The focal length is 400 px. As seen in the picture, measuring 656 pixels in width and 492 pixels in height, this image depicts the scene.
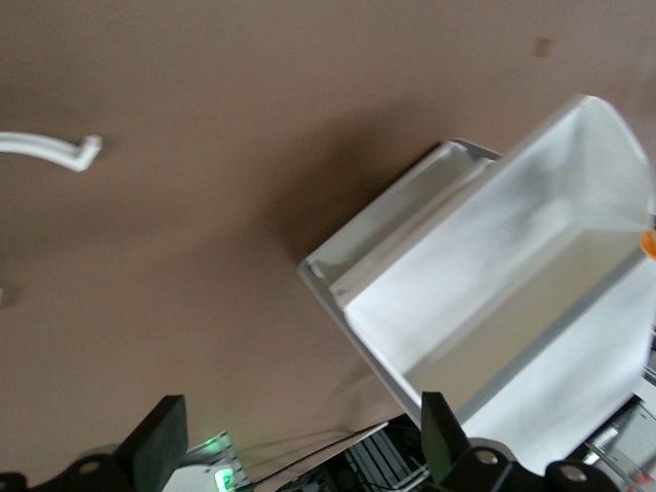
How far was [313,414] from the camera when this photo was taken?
711 mm

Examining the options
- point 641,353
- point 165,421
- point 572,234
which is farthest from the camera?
point 641,353

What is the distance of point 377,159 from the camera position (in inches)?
19.70

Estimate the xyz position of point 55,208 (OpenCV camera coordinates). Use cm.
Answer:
(-24.9, -3.8, 35.5)

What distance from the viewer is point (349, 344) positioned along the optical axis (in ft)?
2.16

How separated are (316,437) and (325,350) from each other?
0.749 feet

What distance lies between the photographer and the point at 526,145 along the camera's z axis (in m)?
0.33

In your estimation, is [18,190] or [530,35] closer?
[18,190]

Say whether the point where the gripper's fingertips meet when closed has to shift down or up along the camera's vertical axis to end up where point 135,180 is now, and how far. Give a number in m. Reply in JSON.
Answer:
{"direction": "up", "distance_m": 0.129}

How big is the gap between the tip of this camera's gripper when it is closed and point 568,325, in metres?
0.26

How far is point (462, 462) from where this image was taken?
10.2 centimetres

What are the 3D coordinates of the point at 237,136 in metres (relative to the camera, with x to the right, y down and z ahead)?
(-0.095, -0.115, 0.402)

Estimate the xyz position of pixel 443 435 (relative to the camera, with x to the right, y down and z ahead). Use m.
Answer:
(0.033, 0.055, 0.117)

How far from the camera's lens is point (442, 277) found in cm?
39.8

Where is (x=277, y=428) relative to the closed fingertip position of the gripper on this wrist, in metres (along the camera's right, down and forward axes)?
(-0.083, 0.245, 0.516)

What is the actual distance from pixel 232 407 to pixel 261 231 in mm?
298

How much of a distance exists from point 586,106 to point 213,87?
0.32m

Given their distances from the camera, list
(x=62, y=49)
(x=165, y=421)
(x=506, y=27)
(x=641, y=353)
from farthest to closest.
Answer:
(x=506, y=27) > (x=641, y=353) > (x=62, y=49) > (x=165, y=421)

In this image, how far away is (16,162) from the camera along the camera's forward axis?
0.33 meters

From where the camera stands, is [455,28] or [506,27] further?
[506,27]

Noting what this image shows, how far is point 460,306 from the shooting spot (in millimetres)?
416

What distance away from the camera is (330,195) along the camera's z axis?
493 millimetres

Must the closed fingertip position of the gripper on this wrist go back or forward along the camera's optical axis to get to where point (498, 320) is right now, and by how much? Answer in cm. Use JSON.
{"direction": "forward", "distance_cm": 22.5}

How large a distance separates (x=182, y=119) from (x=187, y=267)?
0.534 feet

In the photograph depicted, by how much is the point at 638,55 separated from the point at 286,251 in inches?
26.14

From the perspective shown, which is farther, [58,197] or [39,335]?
[39,335]
